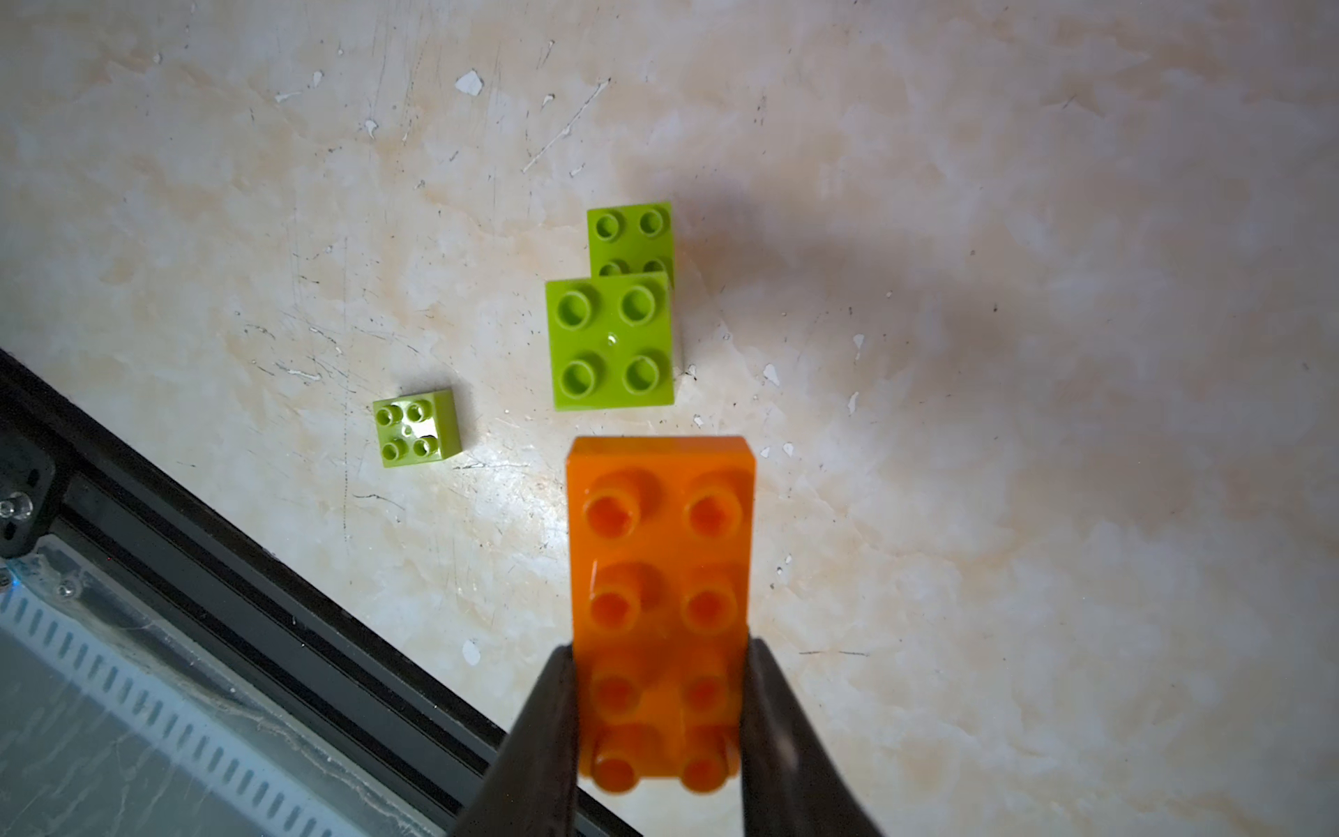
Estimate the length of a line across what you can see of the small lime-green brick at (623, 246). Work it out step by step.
Real size ~ 3.1 cm
Edge pixels: (589, 248), (673, 244)
Size in pixels = sqrt((673 - 589)**2 + (248 - 244)**2) = 84 px
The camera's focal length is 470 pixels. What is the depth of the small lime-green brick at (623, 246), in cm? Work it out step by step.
Distance = focal length * real size / size in pixels = 470 * 3.1 / 84 = 17.3 cm
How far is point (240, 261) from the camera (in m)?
0.250
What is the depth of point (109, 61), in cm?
24.7
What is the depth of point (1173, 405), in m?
0.215
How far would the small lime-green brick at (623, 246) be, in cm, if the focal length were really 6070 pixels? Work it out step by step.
Distance = focal length * real size / size in pixels = 6070 * 3.1 / 84 = 224.0 cm
